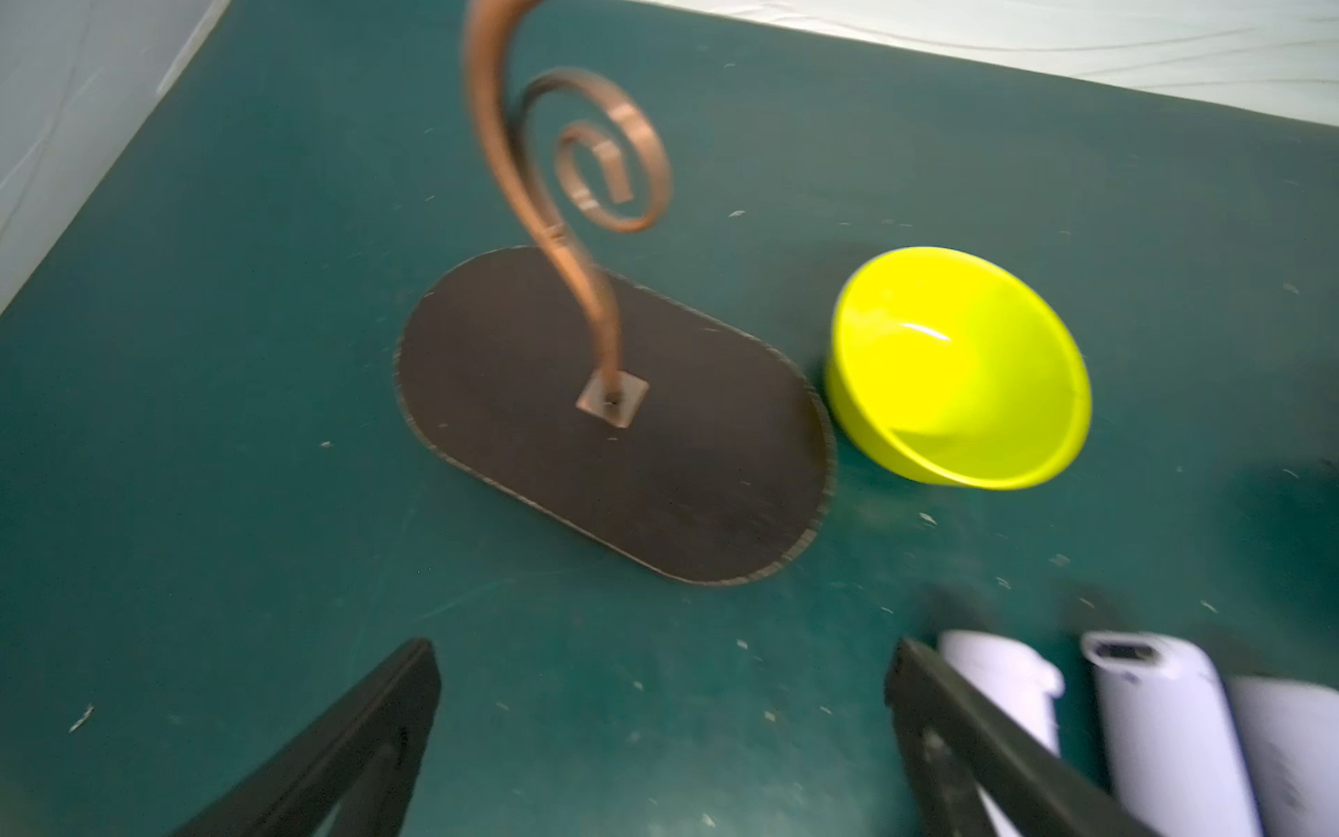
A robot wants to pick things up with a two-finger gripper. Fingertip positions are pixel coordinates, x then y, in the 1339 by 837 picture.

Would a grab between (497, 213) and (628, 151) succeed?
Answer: No

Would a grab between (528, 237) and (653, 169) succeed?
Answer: No

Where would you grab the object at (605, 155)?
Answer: [[546, 141], [641, 268]]

